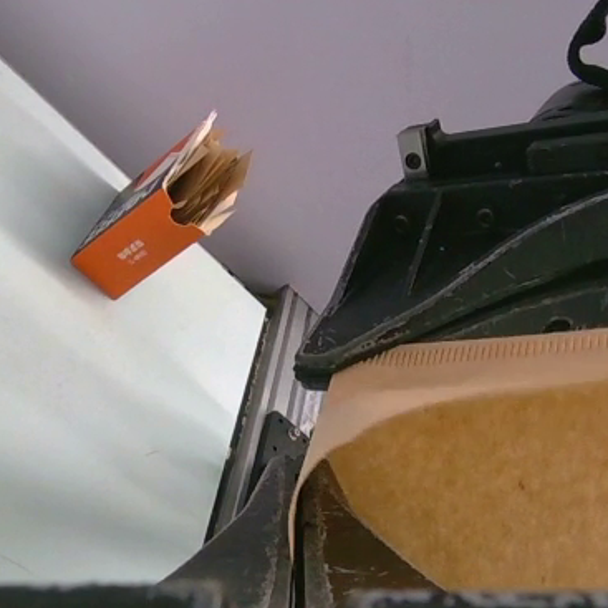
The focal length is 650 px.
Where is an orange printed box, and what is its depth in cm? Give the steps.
Pixel: (183, 196)
Edges: (89, 277), (238, 150)
Size in the image = sqrt((238 - 89)^2 + (277 - 150)^2) = 196 px
Physical size ≈ 17.8 cm
Depth = focal length * physical size / size in the image = 650 * 17.8 / 196 = 59.0 cm
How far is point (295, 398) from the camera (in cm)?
78.2
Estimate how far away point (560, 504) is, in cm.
14.0
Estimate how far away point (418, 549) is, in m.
0.140
